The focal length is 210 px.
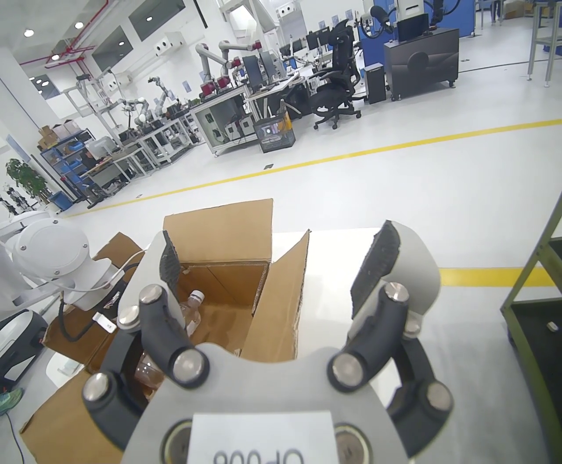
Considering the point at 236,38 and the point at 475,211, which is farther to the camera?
the point at 236,38

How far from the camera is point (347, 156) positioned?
7.223 ft

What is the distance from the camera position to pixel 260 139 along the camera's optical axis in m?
2.983

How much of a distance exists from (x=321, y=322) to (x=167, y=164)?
5.301m

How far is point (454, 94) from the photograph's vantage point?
2416mm

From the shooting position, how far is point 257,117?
3.142 m

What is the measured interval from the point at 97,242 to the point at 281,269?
11.868ft

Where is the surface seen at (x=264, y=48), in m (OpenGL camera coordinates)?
(-0.179, 3.001, -3.447)

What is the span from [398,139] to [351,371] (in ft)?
8.402

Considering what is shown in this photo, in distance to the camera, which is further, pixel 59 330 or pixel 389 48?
pixel 389 48

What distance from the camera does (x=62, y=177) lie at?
15.306 feet

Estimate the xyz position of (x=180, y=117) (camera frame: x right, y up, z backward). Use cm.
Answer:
(-223.1, 252.8, -490.0)

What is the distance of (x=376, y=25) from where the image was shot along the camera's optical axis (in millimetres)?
2845

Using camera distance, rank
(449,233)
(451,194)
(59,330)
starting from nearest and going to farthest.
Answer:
1. (59,330)
2. (449,233)
3. (451,194)

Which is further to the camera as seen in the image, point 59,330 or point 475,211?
point 475,211

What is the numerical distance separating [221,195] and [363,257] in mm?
2280

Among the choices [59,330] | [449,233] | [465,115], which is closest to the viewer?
[59,330]

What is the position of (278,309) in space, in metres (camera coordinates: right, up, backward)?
(0.004, -0.102, -0.252)

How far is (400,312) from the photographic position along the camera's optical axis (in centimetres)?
6.7

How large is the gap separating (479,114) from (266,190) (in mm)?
2281

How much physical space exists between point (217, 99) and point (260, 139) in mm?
1047

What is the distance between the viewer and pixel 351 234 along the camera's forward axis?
556 mm

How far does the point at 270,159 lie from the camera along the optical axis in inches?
111.62
